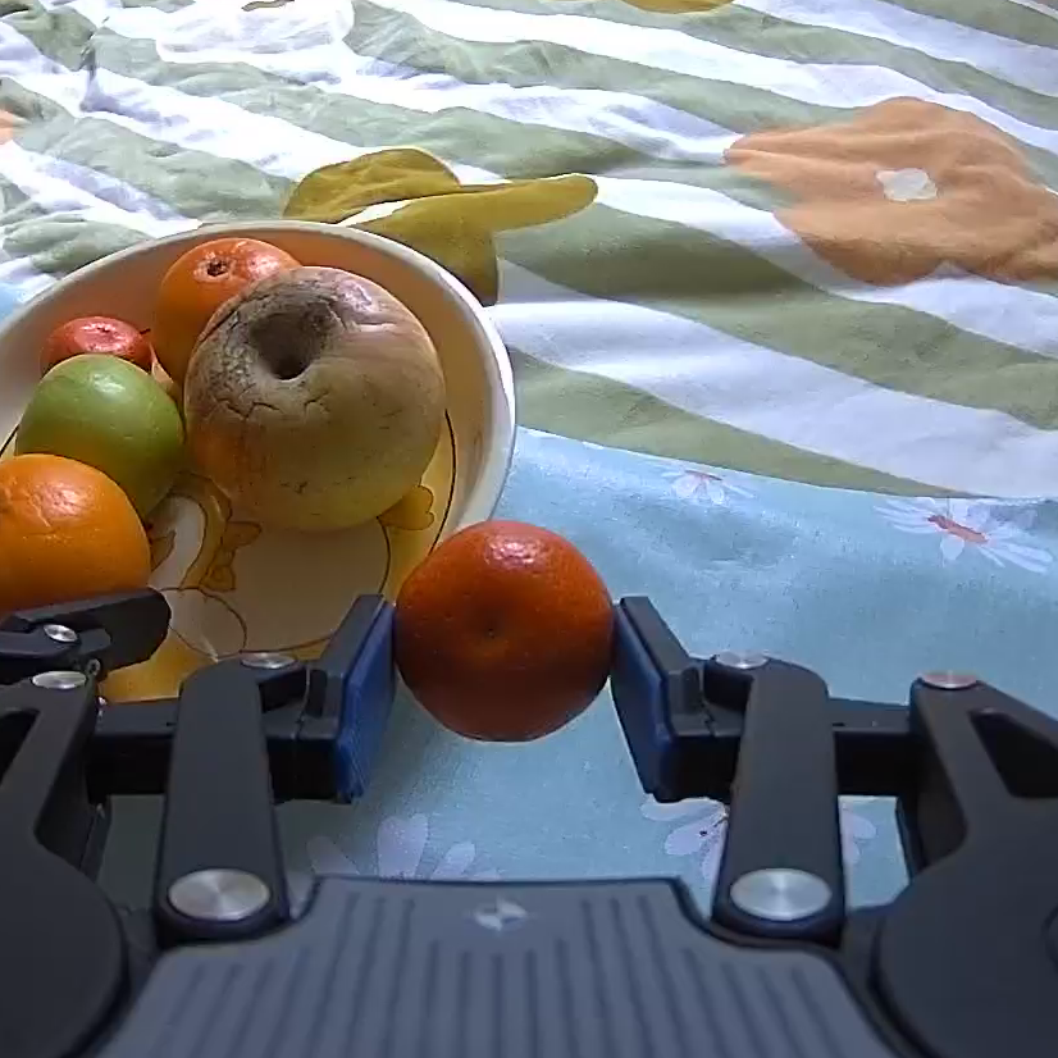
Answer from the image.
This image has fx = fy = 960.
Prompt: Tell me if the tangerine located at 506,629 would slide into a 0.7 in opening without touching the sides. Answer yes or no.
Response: no

